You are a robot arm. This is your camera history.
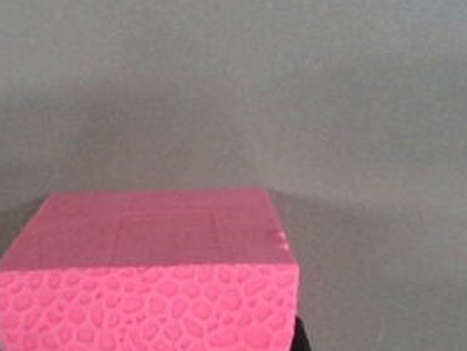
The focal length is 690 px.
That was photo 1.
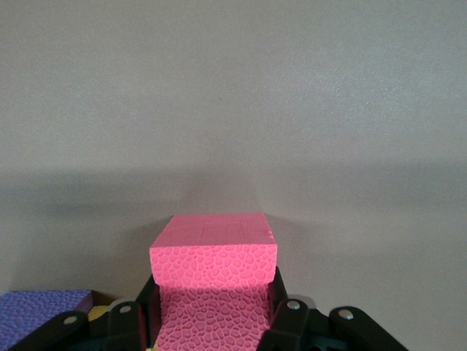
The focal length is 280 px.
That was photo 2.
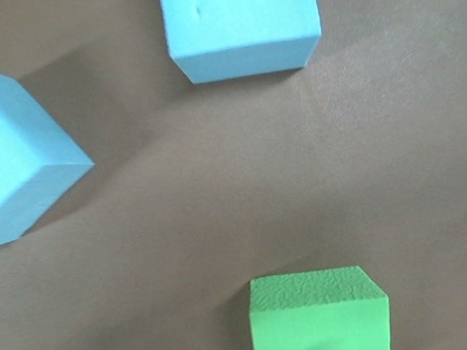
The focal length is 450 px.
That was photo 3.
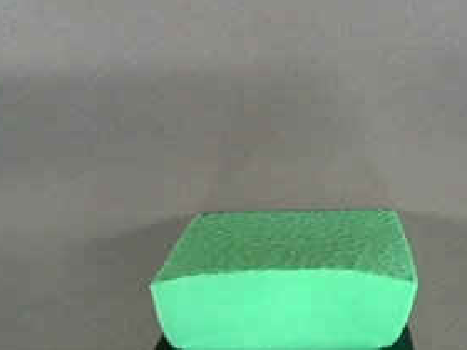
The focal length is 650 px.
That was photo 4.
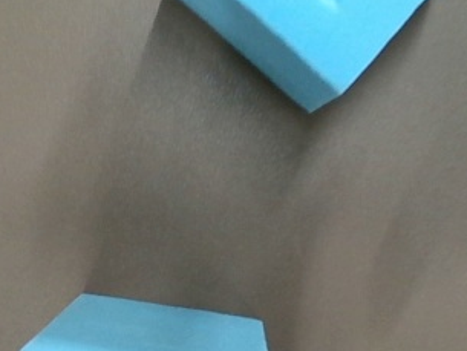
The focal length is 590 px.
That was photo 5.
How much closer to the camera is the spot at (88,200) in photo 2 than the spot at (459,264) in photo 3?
5.0 cm
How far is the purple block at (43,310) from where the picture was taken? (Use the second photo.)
~17.5 cm
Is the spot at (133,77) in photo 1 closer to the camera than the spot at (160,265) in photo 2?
no
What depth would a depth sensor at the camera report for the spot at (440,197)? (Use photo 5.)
~18.9 cm
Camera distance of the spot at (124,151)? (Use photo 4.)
~20.2 cm
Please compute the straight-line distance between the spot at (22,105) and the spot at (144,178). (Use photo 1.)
~3.9 cm
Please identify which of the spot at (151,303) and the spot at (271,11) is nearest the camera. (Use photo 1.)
the spot at (151,303)
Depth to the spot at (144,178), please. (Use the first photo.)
~19.2 cm
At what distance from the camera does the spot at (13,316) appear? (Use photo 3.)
~25.1 cm
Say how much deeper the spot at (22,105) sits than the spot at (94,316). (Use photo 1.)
~5.1 cm
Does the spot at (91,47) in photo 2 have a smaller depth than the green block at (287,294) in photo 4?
no
